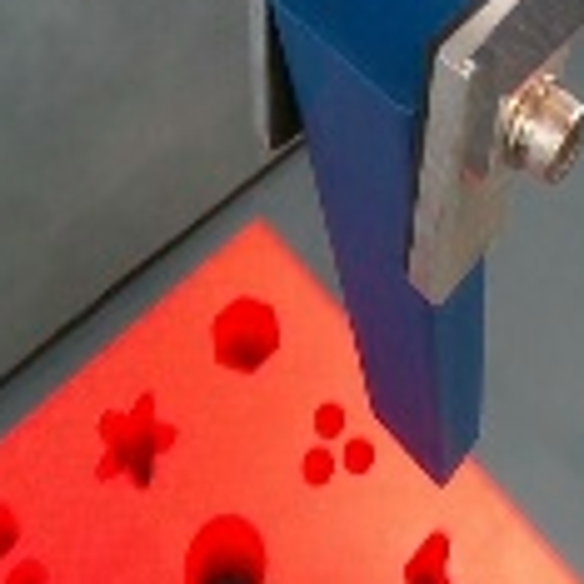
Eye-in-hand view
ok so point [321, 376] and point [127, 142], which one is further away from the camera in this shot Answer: point [127, 142]
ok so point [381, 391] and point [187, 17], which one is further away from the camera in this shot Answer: point [187, 17]
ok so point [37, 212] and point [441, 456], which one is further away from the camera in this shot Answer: point [37, 212]
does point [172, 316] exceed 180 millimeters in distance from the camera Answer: Yes
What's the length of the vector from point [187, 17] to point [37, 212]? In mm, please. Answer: Close to 127 millimeters.
